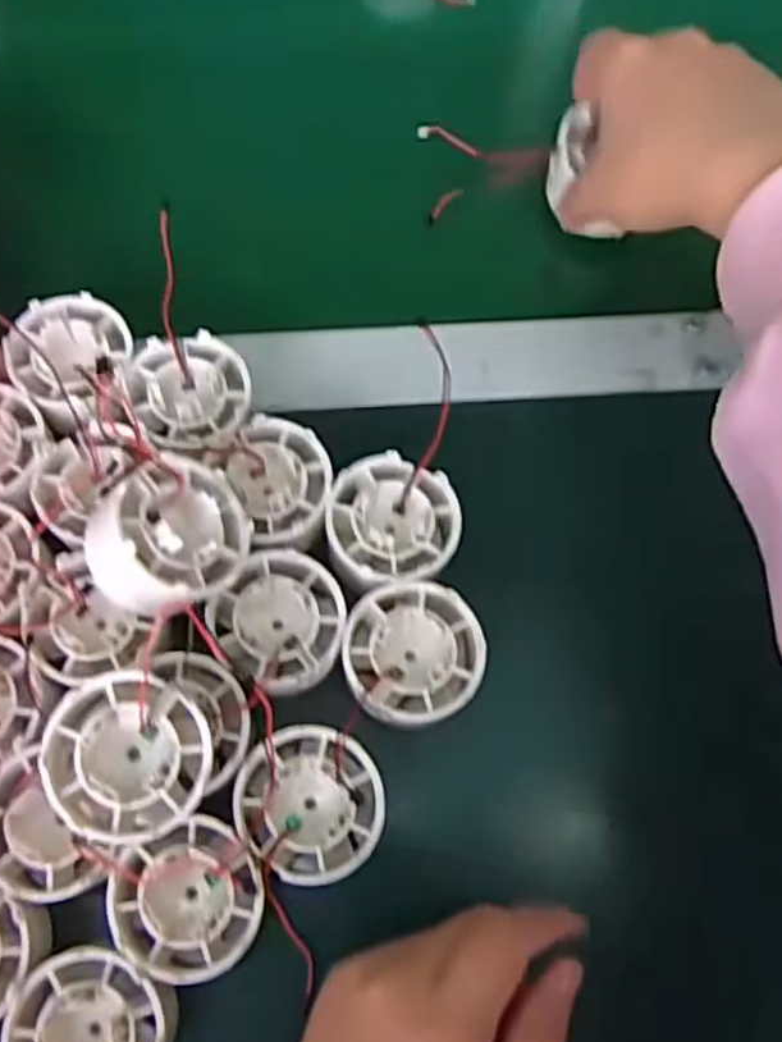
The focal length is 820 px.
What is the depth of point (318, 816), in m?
0.280
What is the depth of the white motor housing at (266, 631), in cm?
31.3
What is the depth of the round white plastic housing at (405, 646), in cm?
31.3
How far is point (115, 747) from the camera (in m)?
0.250
